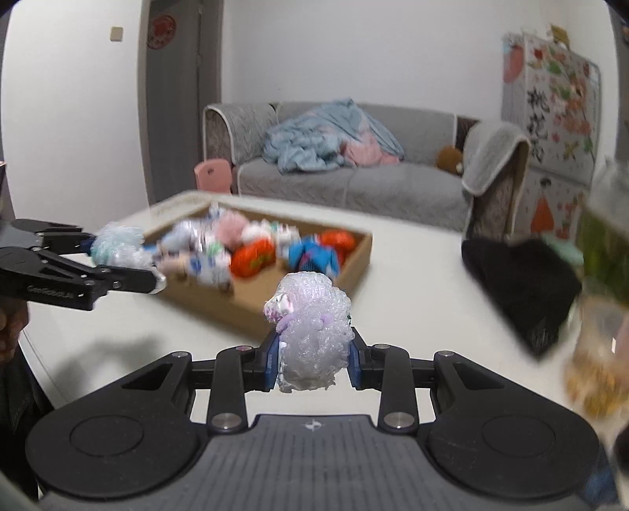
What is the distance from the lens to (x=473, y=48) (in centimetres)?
122.7

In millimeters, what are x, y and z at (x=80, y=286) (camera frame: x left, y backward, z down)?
(133, -128, 10)

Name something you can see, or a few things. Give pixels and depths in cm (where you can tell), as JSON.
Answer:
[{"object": "black cloth", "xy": [519, 283], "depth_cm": 31.9}, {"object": "snack container", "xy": [598, 362]}, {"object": "grey sofa", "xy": [354, 185], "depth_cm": 127.8}]

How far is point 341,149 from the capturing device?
142.4 cm

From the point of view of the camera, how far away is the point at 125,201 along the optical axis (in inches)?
54.18

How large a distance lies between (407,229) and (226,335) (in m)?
0.424

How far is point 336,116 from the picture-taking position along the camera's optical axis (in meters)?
1.558

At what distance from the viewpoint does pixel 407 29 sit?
1.324 metres

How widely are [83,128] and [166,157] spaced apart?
1.148 m

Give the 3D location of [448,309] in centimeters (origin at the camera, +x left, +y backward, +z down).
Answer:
(-17.9, -35.4, 5.4)

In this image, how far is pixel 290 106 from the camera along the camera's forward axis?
5.756ft

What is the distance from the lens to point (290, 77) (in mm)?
1734

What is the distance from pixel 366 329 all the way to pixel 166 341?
22.8cm

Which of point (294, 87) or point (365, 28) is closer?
point (365, 28)

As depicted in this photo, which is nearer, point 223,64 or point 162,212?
point 162,212

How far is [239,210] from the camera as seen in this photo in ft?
1.716

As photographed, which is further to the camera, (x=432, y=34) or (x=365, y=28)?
(x=365, y=28)

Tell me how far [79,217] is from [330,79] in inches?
67.98
